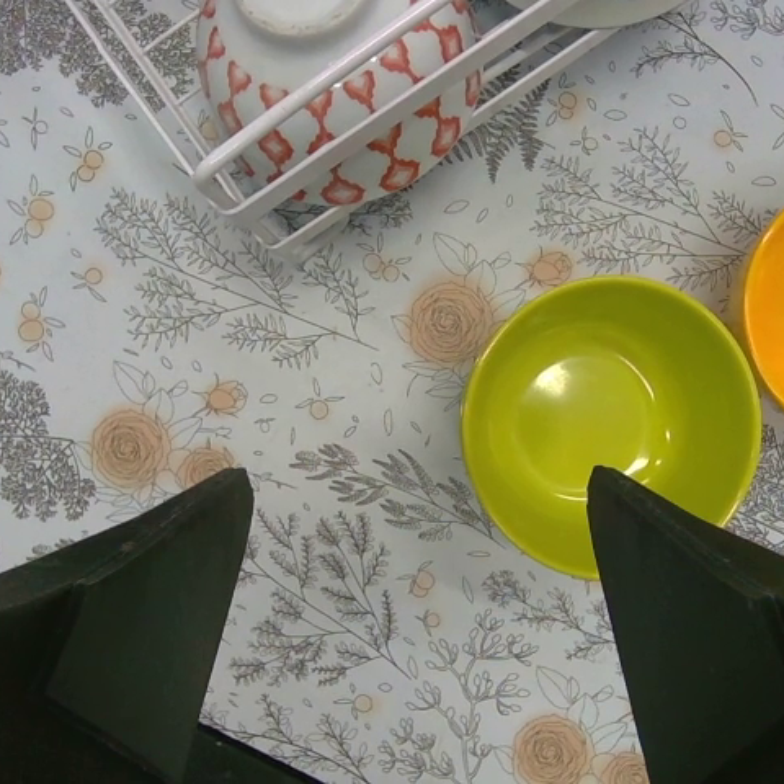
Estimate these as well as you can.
which way must the pink-patterned bowl near x=262, y=48 travel sideways to end up centred in the photo? Answer in JSON.
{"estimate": "right"}
Which horizontal direction in the frame leads the smooth lime-yellow bowl near x=613, y=371 to the pink-patterned bowl near x=262, y=48? Answer in JSON.
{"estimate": "left"}
Vertically in the frame, which direction is the pink-patterned bowl near x=262, y=48 from the smooth lime-yellow bowl near x=613, y=371: down or up? Answer in JSON.
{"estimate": "up"}
